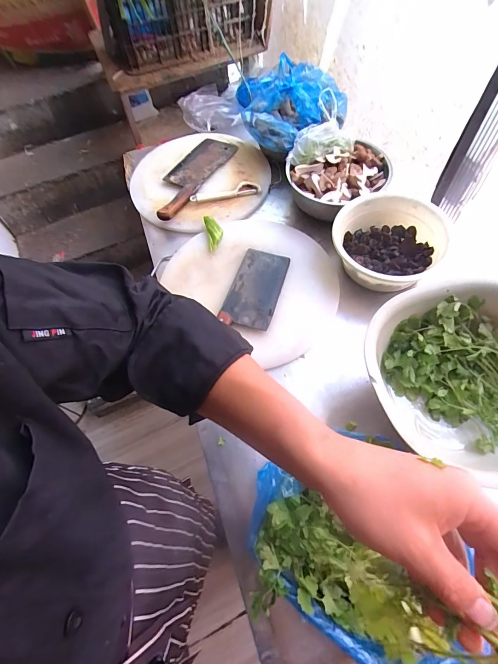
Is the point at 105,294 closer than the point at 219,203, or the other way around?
the point at 105,294

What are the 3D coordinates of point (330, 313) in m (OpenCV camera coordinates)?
(0.165, -0.038, 0.684)

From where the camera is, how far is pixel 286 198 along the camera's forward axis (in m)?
0.843

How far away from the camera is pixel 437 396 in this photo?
486 mm

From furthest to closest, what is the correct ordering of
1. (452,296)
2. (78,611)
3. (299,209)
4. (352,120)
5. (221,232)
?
(352,120), (299,209), (221,232), (452,296), (78,611)

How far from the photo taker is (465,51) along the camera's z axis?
765 mm

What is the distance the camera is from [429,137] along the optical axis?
897 mm

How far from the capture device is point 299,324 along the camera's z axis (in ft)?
2.186

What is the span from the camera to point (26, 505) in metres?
0.203

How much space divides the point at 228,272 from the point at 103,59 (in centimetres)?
116.5

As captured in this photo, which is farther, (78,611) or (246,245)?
(246,245)

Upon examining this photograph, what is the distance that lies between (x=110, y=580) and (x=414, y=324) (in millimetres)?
486

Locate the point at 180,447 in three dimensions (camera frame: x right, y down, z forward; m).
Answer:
(-0.287, 0.484, 1.413)

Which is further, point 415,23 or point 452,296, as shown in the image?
point 415,23

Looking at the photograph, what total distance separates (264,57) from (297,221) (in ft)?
3.407

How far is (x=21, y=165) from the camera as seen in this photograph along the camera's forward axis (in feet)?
4.432

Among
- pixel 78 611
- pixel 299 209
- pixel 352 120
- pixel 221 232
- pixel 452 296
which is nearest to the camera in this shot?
pixel 78 611

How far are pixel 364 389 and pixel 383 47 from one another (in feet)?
3.341

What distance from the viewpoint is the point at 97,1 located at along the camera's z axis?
1.043 meters

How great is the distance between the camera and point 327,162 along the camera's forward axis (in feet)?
2.467

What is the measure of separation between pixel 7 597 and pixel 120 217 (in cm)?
151.6

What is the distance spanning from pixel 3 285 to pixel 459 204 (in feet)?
3.099

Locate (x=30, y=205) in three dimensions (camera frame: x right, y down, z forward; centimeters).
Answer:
(-89.8, -51.8, 138.1)
